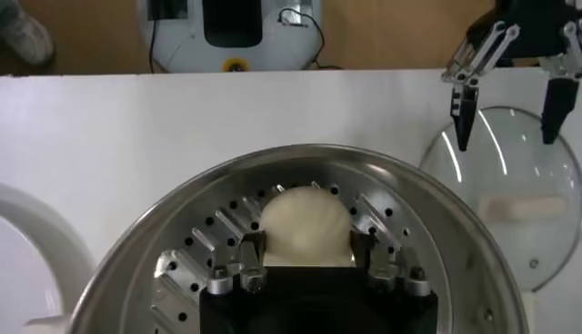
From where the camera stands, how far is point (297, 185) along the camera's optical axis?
0.825 ft

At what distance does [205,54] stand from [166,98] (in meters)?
0.557

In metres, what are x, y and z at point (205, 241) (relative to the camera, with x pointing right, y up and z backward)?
(-0.071, -0.059, -0.236)

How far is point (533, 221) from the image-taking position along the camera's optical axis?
44.8cm

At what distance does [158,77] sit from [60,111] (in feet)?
0.398

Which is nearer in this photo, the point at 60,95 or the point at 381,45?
the point at 60,95

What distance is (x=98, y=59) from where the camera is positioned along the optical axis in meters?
1.099

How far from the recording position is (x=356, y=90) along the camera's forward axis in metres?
0.416

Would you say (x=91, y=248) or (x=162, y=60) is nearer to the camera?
(x=91, y=248)

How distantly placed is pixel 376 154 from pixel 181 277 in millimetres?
174

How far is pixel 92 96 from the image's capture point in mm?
362

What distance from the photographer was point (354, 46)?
118.9 centimetres

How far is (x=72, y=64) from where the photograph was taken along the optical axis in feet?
3.560

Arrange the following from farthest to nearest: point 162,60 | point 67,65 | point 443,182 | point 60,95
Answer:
1. point 67,65
2. point 162,60
3. point 443,182
4. point 60,95

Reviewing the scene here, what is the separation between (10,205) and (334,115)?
1.337ft

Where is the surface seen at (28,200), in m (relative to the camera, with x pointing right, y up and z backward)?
(-0.314, -0.038, -0.349)

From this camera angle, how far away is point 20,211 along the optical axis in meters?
0.346

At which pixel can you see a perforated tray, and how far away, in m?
(413, 237), 0.264 m
